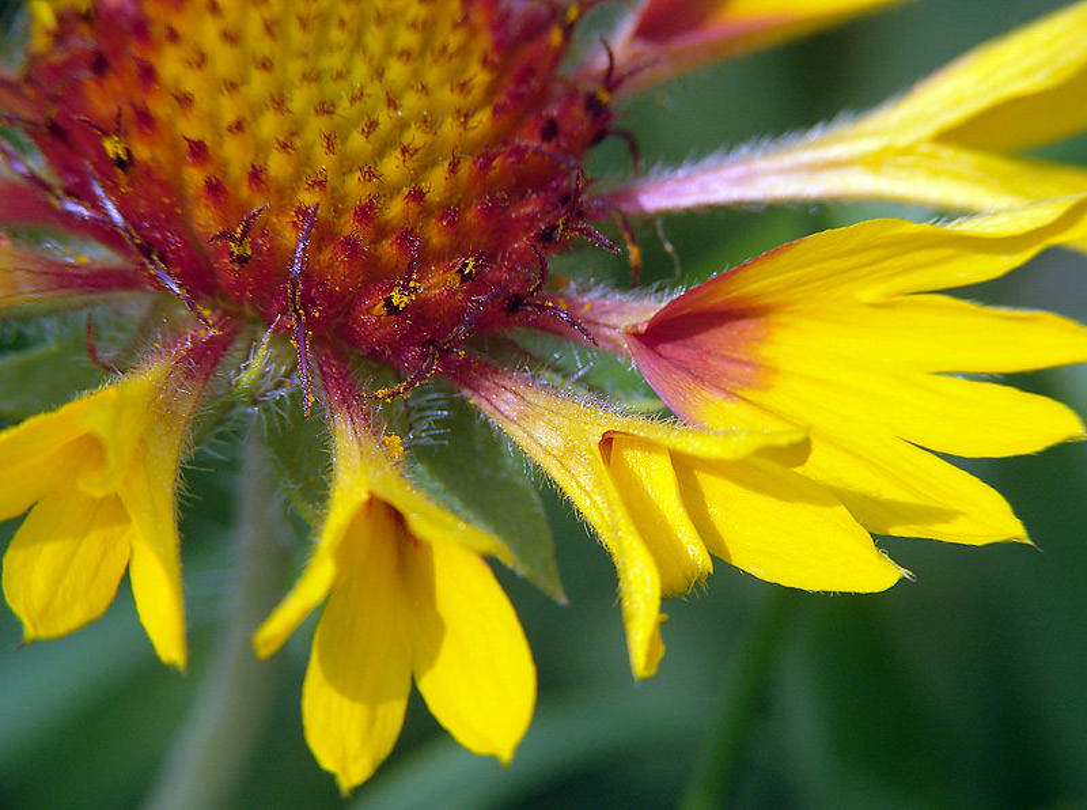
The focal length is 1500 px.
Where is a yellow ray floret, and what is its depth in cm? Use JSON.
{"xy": [682, 500], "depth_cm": 5.9}
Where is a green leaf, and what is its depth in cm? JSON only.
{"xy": [489, 489], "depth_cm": 6.4}
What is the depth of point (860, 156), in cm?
7.4
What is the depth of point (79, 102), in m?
0.069
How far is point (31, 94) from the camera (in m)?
0.070
